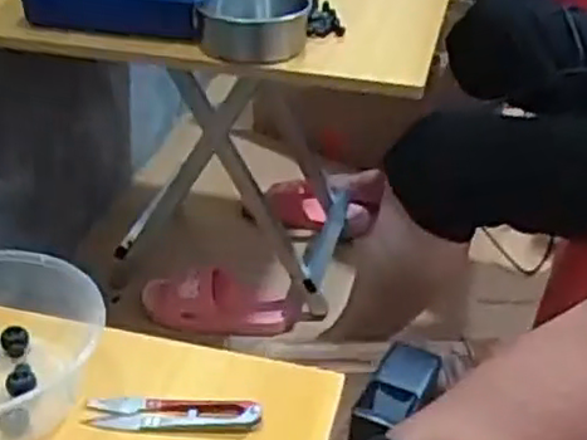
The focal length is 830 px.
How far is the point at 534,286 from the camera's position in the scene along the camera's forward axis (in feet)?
4.733

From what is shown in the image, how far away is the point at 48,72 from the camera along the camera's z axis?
1.296 metres

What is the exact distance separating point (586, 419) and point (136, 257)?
3.698 feet

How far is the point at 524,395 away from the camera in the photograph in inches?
12.97

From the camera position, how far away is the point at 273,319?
130.0 cm

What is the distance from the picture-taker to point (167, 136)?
1.748m

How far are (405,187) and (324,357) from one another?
21.0 cm

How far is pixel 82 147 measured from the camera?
4.739 ft

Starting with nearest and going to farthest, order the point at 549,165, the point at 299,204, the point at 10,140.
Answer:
the point at 549,165
the point at 10,140
the point at 299,204

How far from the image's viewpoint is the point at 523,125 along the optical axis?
36.98 inches

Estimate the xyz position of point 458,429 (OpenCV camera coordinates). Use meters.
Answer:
(0.064, 0.082, 0.331)

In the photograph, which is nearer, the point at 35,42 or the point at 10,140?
the point at 35,42

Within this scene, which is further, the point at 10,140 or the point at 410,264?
the point at 10,140

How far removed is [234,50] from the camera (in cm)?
96.8

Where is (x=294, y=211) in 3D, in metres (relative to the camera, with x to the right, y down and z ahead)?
(0.002, -0.015, 1.513)

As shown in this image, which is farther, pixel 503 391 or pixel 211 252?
pixel 211 252

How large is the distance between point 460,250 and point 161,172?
96.4 cm

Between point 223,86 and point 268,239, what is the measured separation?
462mm

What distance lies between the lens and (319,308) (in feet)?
4.311

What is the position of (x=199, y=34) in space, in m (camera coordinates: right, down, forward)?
(-0.107, -0.210, 0.943)

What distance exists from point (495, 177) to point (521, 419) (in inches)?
25.77

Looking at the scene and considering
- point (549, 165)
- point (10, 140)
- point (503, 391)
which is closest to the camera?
point (503, 391)

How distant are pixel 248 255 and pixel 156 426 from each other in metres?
0.986
